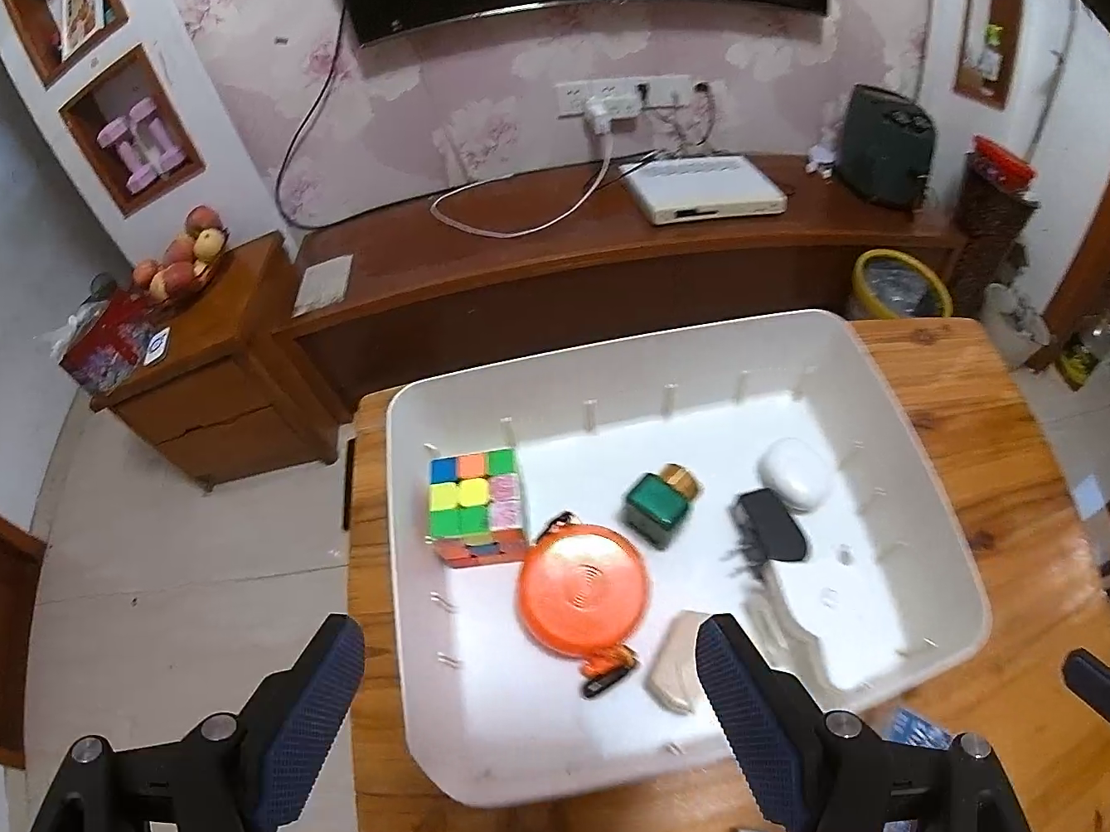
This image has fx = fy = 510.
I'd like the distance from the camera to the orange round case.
Approximately 0.275 meters.

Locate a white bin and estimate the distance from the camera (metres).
(433,745), 0.229 meters

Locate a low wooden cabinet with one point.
(605,264)

